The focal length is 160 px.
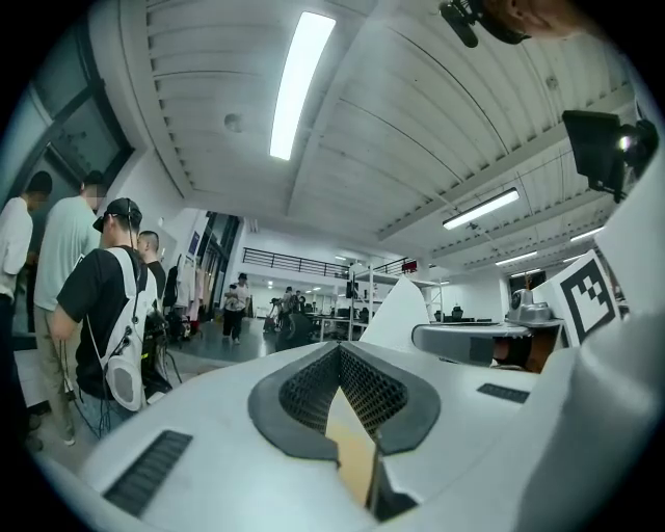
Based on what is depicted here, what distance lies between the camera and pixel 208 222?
337.8 cm

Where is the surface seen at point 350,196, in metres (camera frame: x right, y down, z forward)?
(0.225, -1.029, 2.232)

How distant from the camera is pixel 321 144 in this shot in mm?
1435

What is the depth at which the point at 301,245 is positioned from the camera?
5190 millimetres

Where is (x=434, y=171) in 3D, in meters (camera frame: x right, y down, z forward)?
(1.214, -1.151, 1.575)

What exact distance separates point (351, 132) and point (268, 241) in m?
4.328

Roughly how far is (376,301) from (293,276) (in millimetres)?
3258

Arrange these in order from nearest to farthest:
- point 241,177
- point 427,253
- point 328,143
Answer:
point 328,143 < point 241,177 < point 427,253

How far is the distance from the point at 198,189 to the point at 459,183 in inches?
155.60

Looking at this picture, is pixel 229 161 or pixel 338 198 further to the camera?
pixel 338 198

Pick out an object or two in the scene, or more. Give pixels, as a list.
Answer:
- tissue (400, 311)

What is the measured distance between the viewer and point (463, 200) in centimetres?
183.8

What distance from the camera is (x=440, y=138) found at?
1.155 m

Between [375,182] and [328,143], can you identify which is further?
[375,182]

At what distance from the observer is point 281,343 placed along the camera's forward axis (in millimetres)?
874

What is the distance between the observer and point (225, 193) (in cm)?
215.9

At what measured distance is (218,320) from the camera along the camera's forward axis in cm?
453.8

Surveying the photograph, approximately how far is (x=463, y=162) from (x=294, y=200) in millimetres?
2226
